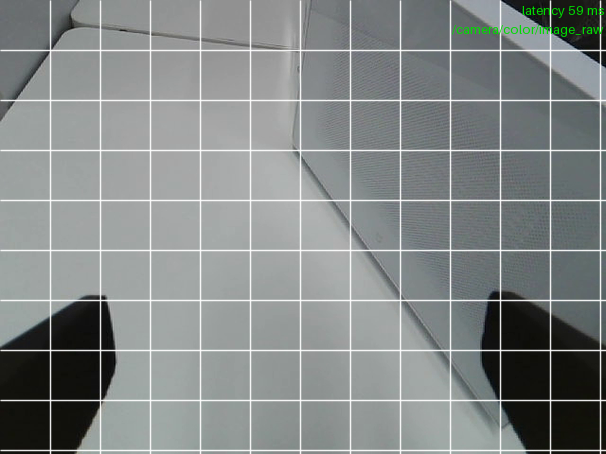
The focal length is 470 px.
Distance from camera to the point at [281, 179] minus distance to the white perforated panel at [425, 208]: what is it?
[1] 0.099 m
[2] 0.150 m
2
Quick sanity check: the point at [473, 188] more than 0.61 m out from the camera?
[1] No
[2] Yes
1
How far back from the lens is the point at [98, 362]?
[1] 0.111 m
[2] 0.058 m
1
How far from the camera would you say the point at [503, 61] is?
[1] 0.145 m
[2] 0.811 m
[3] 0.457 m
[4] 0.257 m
4
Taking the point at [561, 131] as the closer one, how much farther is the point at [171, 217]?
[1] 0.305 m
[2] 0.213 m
2
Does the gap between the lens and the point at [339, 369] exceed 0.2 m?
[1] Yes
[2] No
1
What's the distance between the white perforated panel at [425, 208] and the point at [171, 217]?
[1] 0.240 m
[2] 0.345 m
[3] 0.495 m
1
